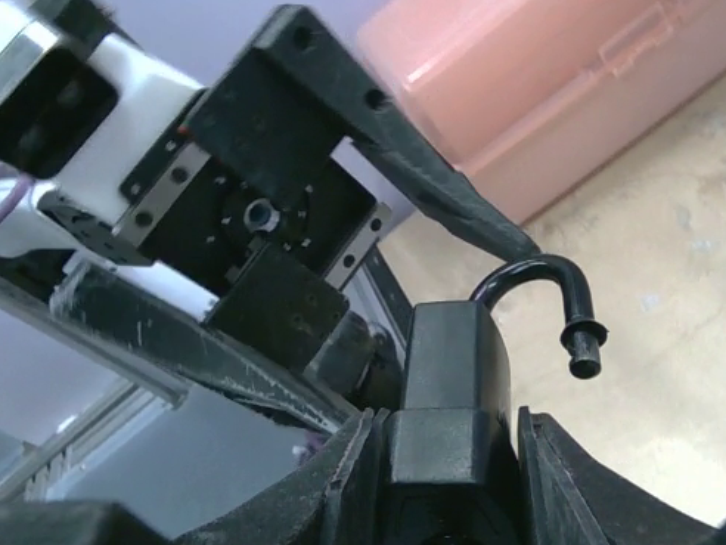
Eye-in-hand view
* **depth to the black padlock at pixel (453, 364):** 13.5 cm.
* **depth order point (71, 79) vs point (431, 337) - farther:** Point (71, 79).
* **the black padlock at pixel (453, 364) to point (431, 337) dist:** 0.9 cm.
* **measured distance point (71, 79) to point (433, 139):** 42.4 cm.
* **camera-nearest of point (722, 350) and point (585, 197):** Point (722, 350).
